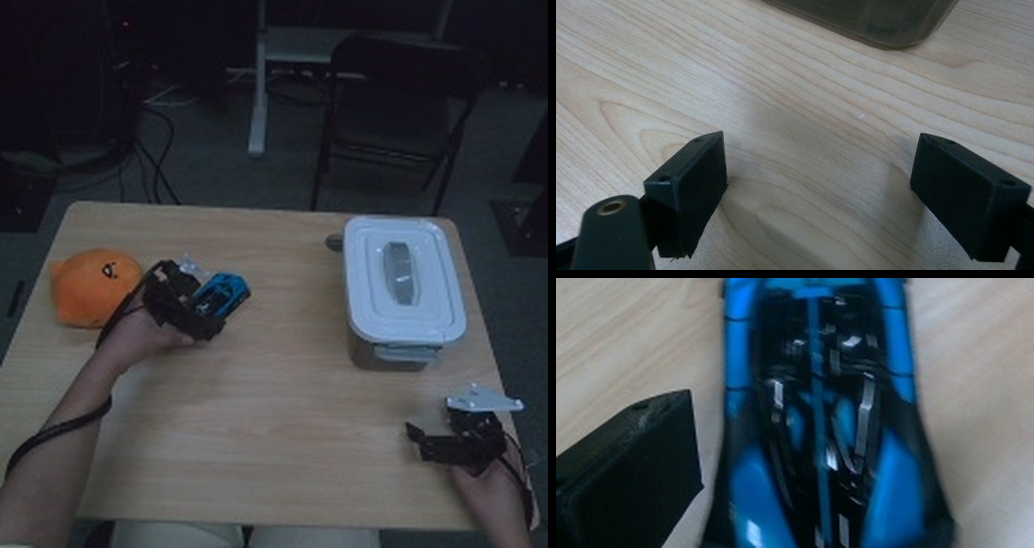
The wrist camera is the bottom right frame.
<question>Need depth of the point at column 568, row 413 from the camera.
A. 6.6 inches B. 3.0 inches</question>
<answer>A. 6.6 inches</answer>
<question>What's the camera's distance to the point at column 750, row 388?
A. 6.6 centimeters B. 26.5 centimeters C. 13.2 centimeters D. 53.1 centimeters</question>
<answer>C. 13.2 centimeters</answer>
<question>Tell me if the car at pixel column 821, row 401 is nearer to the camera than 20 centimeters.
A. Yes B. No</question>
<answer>A. Yes</answer>
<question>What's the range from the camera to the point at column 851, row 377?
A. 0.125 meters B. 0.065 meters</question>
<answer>A. 0.125 meters</answer>
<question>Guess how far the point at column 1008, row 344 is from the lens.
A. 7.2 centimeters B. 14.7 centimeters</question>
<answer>B. 14.7 centimeters</answer>
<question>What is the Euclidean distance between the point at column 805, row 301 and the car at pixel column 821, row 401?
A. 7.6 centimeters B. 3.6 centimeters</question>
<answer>B. 3.6 centimeters</answer>
